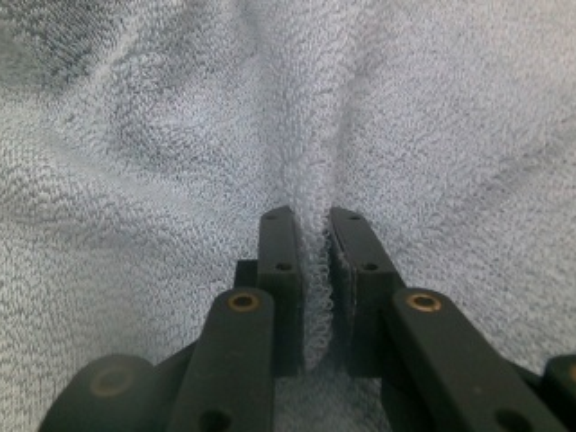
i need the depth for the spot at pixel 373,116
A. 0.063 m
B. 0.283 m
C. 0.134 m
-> C.
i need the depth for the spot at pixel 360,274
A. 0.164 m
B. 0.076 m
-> B.
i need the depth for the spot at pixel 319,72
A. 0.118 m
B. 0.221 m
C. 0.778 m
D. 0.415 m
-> A.
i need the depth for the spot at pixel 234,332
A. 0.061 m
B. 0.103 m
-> A.
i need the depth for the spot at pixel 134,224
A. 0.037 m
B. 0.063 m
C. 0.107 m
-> C.
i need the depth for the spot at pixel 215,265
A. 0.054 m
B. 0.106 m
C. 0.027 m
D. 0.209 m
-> B.
